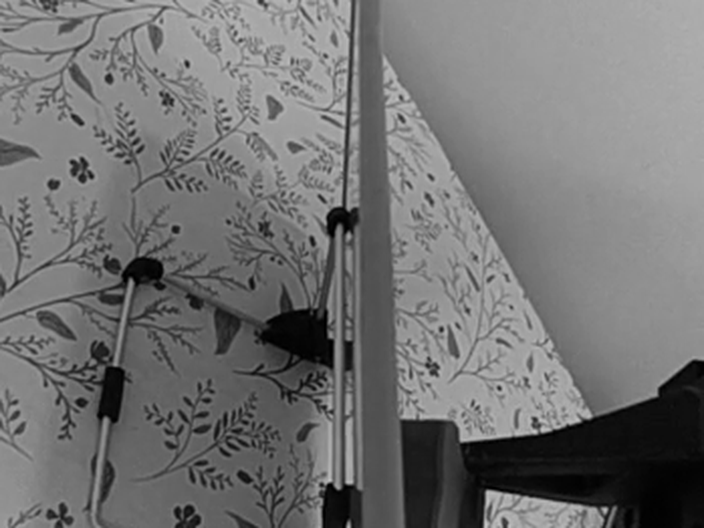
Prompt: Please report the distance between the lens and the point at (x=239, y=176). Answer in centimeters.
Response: 47.7cm

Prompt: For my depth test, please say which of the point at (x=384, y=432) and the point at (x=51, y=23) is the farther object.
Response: the point at (x=51, y=23)

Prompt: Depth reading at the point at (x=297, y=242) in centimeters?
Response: 49.0cm

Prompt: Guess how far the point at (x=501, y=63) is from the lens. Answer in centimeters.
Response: 77.7cm

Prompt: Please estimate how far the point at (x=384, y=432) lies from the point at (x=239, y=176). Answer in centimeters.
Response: 38.9cm

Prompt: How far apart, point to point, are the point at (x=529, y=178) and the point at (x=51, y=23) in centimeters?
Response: 56.3cm

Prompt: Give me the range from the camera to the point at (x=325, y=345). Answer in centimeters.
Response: 44.9cm

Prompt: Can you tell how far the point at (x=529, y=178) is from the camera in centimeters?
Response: 78.7cm

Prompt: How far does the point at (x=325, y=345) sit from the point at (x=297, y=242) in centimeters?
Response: 8.3cm

